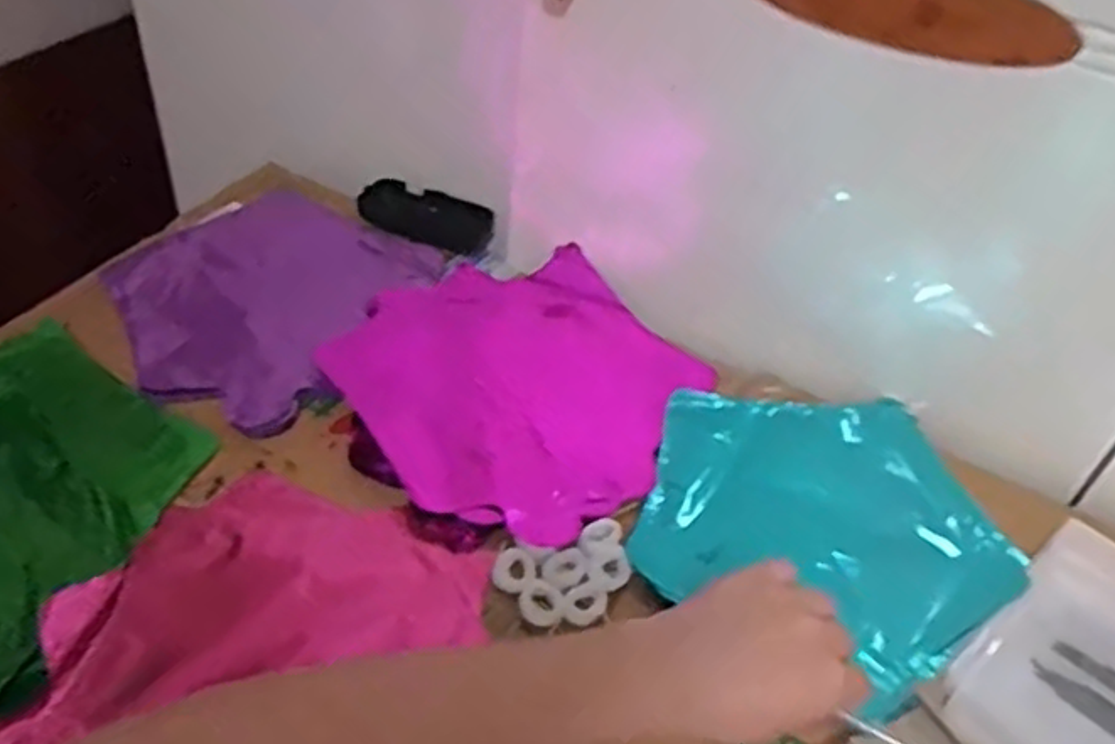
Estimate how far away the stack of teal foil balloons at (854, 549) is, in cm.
61.2
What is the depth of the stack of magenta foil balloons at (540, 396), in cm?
68.4
